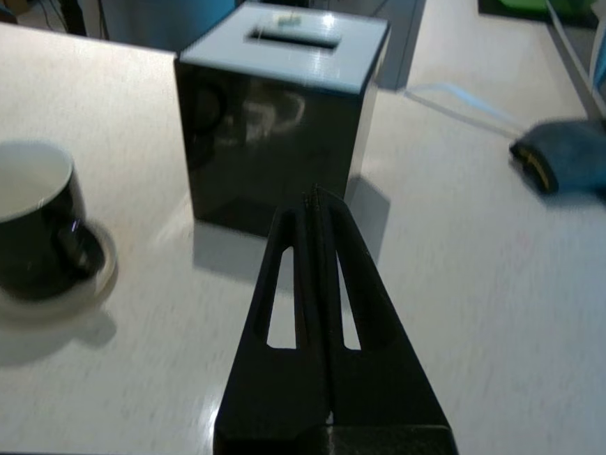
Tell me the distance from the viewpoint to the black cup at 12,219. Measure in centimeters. 25.5 centimeters.
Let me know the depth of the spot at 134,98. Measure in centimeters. 54.3 centimeters.
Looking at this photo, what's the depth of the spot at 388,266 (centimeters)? 36.6 centimeters.
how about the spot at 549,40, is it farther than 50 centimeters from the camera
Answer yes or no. Yes.
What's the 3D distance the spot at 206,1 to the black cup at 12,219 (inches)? 61.8 inches.
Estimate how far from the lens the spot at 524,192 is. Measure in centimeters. 44.7 centimeters.
